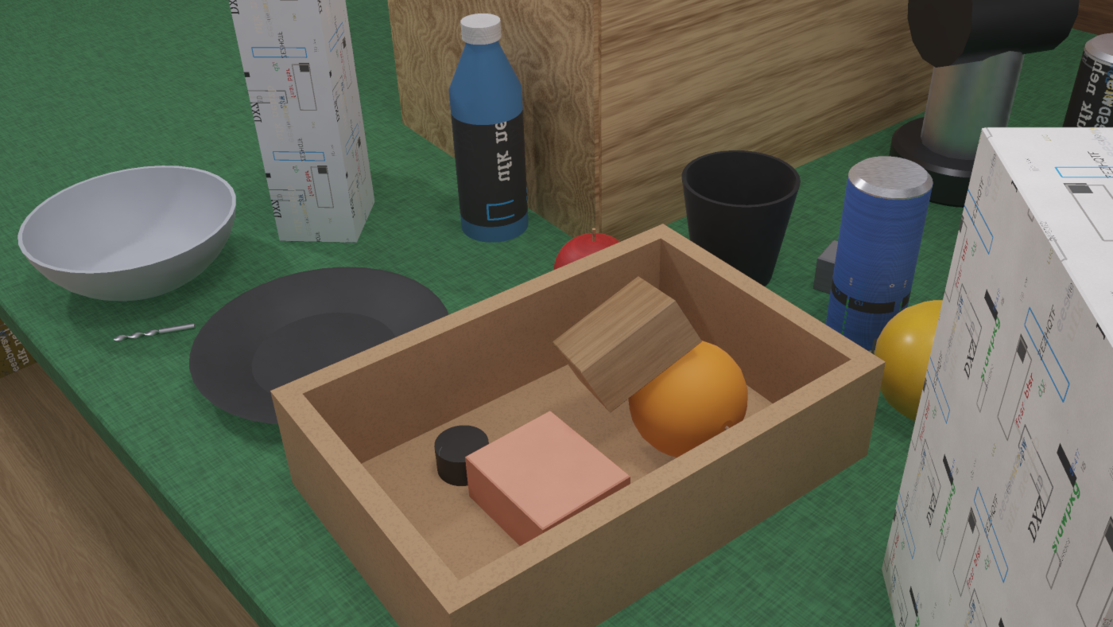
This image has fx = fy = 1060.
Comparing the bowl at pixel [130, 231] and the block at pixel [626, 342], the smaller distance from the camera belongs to the block.
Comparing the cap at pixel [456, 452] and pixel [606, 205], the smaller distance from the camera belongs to the cap at pixel [456, 452].
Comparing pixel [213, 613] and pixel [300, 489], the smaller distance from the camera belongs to pixel [300, 489].
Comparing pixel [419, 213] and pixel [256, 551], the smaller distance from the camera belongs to pixel [256, 551].
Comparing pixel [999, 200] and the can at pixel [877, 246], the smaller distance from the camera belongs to pixel [999, 200].
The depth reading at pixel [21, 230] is 81.6 centimetres.
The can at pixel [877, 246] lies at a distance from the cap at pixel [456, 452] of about 30.2 centimetres.
